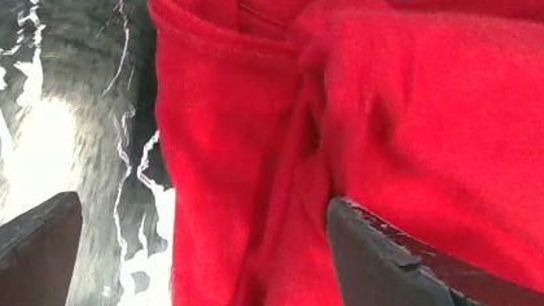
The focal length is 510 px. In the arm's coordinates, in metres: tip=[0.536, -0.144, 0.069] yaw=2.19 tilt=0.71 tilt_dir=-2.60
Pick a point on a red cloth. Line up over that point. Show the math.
Red cloth: pixel (460, 112)
Where the gripper would land: (199, 187)
Offset right in the image ≈ 0.071 m
Offset up in the image ≈ 0.031 m
Image right, in the arm's axes = (cos(yaw), sin(yaw)) = (cos(2.19), sin(2.19)) = (-0.580, 0.814)
Image up, in the arm's axes = (-sin(yaw), cos(yaw)) = (-0.814, -0.580)
Move = offset right × image right + offset up × image up = 0.071 × (-0.580, 0.814) + 0.031 × (-0.814, -0.580) = (-0.066, 0.040) m
Target = tip + move = (0.536, -0.144) + (-0.066, 0.040) = (0.470, -0.104) m
Distance to move = √((-0.066)² + 0.040²) = 0.077 m
Lined up to begin with (within 0.02 m)? 0.077 ≥ 0.02, so no
